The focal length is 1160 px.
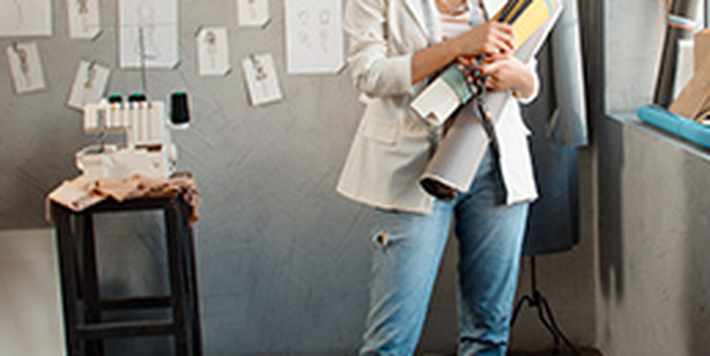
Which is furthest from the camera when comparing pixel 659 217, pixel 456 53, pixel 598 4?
pixel 598 4

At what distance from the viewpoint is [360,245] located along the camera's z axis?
14.1ft

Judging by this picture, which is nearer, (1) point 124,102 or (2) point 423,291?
(2) point 423,291

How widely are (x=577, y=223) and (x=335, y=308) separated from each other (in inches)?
39.6

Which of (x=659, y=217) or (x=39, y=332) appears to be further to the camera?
(x=39, y=332)

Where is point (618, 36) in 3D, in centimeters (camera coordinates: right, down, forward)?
(88, -47, 380)

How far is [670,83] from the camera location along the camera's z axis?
3448mm

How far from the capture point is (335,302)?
4.33 meters

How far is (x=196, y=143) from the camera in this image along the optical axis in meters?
4.29

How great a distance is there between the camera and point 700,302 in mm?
2881

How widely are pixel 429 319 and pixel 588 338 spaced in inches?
23.7

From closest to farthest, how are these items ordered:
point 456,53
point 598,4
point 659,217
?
point 456,53, point 659,217, point 598,4

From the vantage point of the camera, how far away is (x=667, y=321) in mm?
3208

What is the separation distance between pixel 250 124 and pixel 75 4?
747 mm

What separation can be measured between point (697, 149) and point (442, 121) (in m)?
0.69

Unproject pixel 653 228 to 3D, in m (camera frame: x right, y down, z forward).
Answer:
(0.86, 0.15, 3.31)

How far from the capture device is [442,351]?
435 cm

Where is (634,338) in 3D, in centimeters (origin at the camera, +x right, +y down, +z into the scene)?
(89, 51, 366)

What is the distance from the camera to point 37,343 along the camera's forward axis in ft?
13.7

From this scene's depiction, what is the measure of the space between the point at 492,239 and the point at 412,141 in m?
0.34

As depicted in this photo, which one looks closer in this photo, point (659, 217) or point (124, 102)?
point (659, 217)

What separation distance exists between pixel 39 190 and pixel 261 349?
38.9 inches

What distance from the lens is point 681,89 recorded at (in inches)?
136
